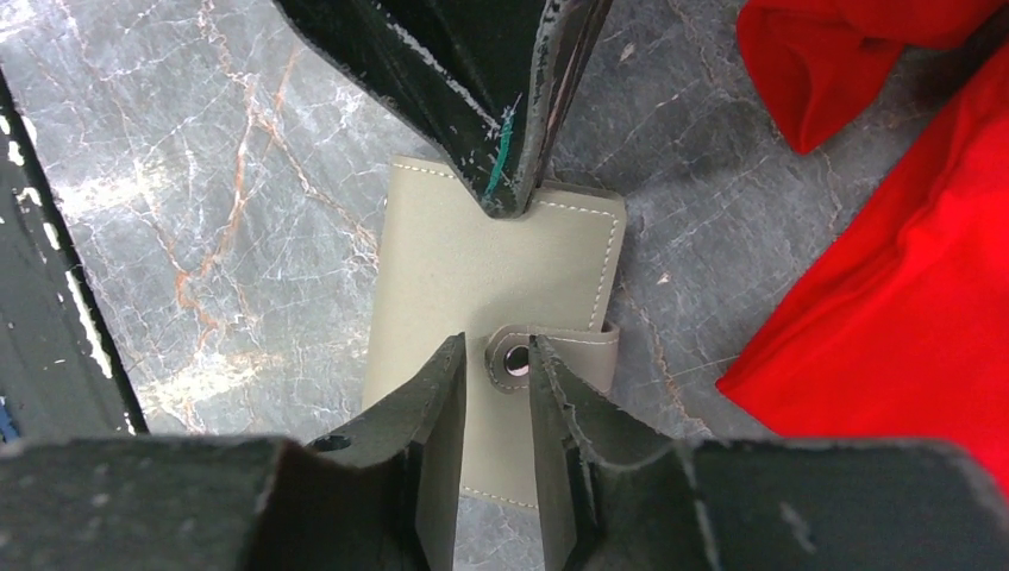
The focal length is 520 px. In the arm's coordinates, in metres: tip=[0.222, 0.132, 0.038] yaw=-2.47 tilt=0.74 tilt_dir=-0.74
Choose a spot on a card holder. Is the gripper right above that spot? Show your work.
Card holder: at (506, 280)
Spot straight below the gripper: (499, 339)
Error right in the picture ≈ 0.003 m
Error up in the picture ≈ 0.018 m
Picture right, in the arm's axes = (cos(yaw), sin(yaw)) = (cos(-2.47), sin(-2.47)) = (-0.783, -0.622)
Picture up, in the arm's axes = (-sin(yaw), cos(yaw)) = (0.622, -0.783)
Move = error right × picture right + error up × picture up = 0.003 × (-0.783, -0.622) + 0.018 × (0.622, -0.783) = (0.009, -0.016) m
Goal = tip + move = (0.222, 0.132) + (0.009, -0.016) = (0.231, 0.116) m
Distance to move = √(0.009² + (-0.016)²) = 0.018 m
Lined up (within 0.02 m)? 0.018 < 0.02, so yes
